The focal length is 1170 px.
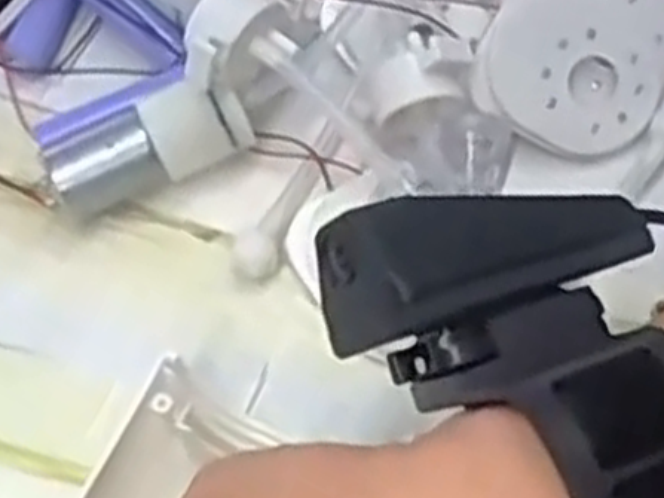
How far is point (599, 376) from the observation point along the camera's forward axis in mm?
211

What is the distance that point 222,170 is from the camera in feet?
1.160

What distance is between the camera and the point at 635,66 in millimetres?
340

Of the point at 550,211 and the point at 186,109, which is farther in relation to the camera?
the point at 186,109

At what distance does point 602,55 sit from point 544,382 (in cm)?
15.7

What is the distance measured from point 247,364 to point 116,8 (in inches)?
4.79

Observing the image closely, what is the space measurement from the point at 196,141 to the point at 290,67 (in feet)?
0.116

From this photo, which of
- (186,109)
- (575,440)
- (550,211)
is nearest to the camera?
(575,440)

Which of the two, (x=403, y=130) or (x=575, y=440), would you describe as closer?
(x=575, y=440)

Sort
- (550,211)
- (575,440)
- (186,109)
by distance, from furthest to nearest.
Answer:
(186,109) > (550,211) > (575,440)

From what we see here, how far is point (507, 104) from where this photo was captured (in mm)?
342

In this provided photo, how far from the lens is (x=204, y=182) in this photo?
13.90 inches

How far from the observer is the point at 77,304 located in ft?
1.121

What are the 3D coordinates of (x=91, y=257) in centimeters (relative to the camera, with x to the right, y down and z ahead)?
(-7.0, 0.2, 34.9)

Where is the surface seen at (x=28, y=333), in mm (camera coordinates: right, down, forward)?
(-84, 23, 337)

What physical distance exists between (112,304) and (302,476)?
0.416 ft

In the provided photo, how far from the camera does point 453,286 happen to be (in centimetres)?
22.7

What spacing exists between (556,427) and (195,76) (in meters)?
0.162

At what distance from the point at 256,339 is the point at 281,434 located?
3.0 centimetres

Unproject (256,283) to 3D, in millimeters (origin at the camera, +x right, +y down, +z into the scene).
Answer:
(-21, 9, 338)

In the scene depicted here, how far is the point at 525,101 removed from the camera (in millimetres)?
341

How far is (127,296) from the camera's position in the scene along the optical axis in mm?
342
